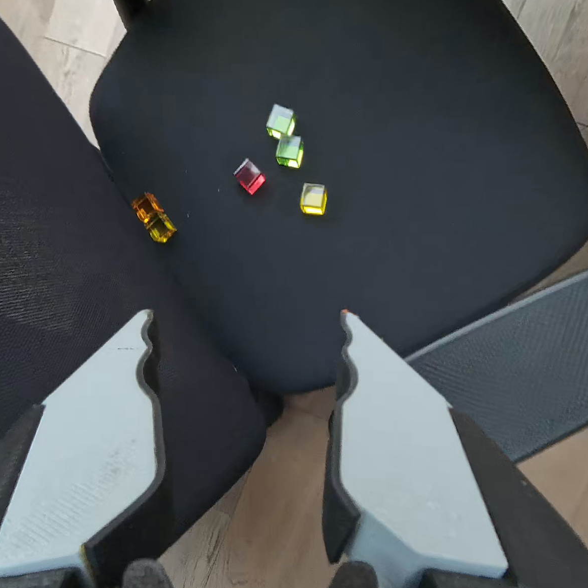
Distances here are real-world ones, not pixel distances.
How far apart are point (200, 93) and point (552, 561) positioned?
0.546 m

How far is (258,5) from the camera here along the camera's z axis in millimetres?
504

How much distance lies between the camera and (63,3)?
101.2 centimetres

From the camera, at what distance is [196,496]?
249mm

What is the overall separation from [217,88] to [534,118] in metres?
0.342

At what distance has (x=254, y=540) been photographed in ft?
2.921

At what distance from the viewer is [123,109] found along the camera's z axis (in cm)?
51.6

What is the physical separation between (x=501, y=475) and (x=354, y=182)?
0.442 m

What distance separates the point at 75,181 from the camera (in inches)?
12.61

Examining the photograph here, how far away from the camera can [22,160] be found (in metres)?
0.271

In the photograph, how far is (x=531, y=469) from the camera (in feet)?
2.911

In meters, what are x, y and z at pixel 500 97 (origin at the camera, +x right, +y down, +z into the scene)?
(0.206, -0.195, 0.488)

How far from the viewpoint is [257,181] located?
0.496 m

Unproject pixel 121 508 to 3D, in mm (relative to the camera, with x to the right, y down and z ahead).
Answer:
(-29, 36, 60)

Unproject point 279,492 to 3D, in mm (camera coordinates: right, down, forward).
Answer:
(-43, 475, 901)
